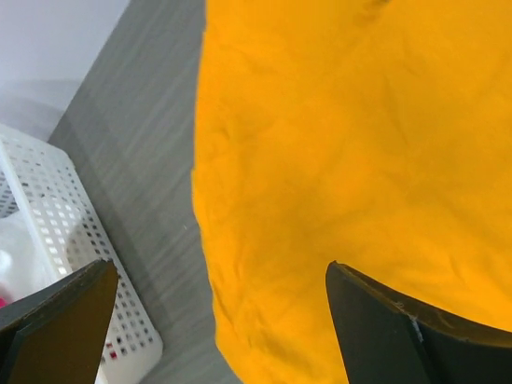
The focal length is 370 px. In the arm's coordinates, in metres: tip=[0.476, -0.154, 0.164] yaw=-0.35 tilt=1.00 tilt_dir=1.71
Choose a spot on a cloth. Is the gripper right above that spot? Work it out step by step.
Cloth: at (362, 123)
Where the gripper would land: (338, 244)
Offset right in the image ≈ 0.017 m
Offset up in the image ≈ 0.084 m
Image right, in the arm's axes = (cos(yaw), sin(yaw)) = (cos(-0.35), sin(-0.35)) = (0.939, -0.343)
Image up, in the arm's axes = (-sin(yaw), cos(yaw)) = (0.343, 0.939)
Move = offset right × image right + offset up × image up = 0.017 × (0.939, -0.343) + 0.084 × (0.343, 0.939) = (0.045, 0.073) m
Target = tip + move = (0.476, -0.154) + (0.045, 0.073) = (0.521, -0.081) m
Distance to move = √(0.045² + 0.073²) = 0.086 m
Lined up (within 0.02 m)? 0.086 ≥ 0.02, so no
